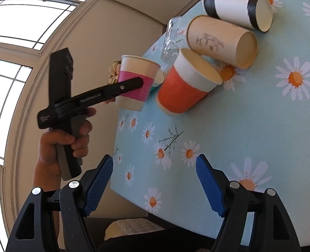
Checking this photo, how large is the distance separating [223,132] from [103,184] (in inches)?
5.86

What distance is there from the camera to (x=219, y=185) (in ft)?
0.248

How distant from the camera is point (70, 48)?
727 millimetres

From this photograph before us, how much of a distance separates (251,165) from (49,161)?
294 mm

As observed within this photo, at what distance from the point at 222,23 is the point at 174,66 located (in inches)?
3.48

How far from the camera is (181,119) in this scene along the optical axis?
24.1cm

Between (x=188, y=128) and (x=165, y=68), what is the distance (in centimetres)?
18.7

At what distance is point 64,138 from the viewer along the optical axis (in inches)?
7.11

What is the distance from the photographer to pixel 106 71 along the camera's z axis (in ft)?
2.841

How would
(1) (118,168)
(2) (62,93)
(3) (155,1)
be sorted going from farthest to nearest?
(3) (155,1) → (1) (118,168) → (2) (62,93)

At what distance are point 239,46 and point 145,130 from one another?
27.5cm

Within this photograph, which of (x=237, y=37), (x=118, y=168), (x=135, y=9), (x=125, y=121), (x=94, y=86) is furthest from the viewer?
(x=135, y=9)

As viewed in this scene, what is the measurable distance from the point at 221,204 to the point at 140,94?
201mm

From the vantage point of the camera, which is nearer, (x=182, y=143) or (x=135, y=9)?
(x=182, y=143)

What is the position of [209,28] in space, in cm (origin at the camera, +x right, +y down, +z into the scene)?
(7.0, -12.3, 13.6)

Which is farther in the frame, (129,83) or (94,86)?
(94,86)

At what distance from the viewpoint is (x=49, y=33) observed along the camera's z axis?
670mm

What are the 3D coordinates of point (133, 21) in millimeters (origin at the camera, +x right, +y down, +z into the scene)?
(-213, -1048, 1108)

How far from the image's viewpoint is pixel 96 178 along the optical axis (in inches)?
3.26

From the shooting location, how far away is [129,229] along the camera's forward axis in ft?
1.610

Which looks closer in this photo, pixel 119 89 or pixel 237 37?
pixel 237 37

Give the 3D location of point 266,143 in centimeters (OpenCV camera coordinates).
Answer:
(11.7, 1.9, 11.2)

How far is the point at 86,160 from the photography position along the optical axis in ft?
2.248
